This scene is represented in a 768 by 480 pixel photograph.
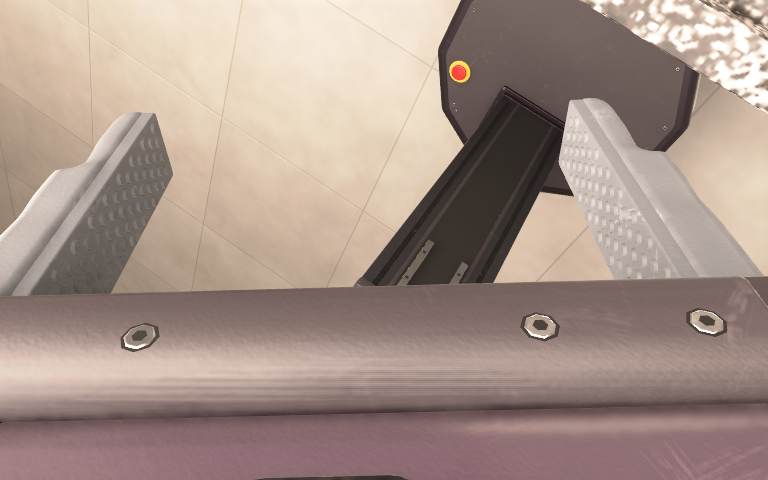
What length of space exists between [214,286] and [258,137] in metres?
0.98

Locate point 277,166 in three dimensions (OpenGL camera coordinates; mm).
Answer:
(-379, 261, -2052)

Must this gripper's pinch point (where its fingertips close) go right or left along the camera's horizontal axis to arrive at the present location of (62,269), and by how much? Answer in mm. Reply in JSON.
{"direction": "left", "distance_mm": 55}

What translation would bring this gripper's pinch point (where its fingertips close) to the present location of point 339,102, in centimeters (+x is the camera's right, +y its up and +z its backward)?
(-13.0, 39.2, -160.3)

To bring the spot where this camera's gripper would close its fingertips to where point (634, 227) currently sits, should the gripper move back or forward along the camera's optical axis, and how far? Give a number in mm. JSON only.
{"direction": "back", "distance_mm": 46}

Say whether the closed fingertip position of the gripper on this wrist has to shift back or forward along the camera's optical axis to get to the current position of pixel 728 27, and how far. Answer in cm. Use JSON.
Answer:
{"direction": "forward", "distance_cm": 22.5}

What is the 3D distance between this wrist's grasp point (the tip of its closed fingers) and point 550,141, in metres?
1.06

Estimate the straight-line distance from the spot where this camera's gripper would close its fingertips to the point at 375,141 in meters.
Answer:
1.65

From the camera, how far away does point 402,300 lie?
0.08 metres

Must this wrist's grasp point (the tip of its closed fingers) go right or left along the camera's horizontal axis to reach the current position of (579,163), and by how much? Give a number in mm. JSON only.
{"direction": "right", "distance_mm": 55}

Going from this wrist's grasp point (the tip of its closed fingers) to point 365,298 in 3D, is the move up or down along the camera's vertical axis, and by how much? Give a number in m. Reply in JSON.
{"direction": "down", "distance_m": 0.036}

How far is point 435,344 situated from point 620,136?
0.09 m

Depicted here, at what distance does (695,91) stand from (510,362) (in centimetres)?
117.9

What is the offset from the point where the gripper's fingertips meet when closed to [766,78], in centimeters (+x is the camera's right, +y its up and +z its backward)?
(26.6, 8.2, -23.2)

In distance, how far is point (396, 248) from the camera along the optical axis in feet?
2.71

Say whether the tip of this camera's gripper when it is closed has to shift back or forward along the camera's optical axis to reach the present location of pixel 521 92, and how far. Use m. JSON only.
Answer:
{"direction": "forward", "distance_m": 1.043}

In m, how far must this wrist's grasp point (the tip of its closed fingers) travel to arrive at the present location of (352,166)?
1.74

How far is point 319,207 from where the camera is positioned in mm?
2075

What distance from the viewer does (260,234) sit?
232.5cm

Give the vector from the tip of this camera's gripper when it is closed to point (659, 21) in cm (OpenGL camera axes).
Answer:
(19.8, 12.4, -24.1)
